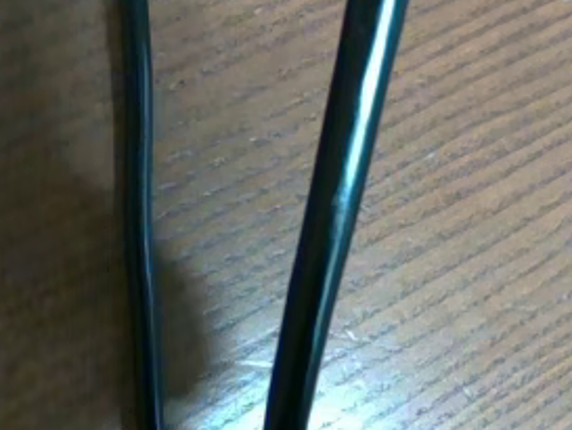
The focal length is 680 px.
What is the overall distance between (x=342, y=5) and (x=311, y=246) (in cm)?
6.0

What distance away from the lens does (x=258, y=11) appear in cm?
11.7

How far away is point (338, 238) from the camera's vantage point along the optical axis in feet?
0.251

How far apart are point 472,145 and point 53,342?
84 millimetres

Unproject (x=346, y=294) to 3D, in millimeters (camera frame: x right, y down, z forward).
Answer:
(11, 15, 124)

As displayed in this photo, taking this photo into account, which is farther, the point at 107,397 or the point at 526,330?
the point at 526,330

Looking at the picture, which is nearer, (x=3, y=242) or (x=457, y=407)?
(x=3, y=242)

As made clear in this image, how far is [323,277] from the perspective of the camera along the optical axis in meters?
0.078

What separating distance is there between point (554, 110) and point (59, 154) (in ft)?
0.310

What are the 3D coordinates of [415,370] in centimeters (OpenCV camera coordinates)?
(2.5, 3.0, 12.9)

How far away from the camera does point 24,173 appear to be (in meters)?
0.105

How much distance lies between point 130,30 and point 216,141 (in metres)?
0.022

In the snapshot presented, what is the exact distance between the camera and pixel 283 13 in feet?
0.388

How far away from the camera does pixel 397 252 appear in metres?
0.127

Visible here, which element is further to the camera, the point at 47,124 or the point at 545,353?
the point at 545,353

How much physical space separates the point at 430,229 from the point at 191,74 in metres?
0.052

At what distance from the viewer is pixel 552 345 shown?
0.456ft

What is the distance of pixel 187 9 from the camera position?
0.370 ft

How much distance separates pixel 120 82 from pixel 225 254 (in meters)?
0.033

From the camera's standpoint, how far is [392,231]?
12.6cm

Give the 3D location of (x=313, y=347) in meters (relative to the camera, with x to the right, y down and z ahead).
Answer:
(0.003, 0.016, 0.081)
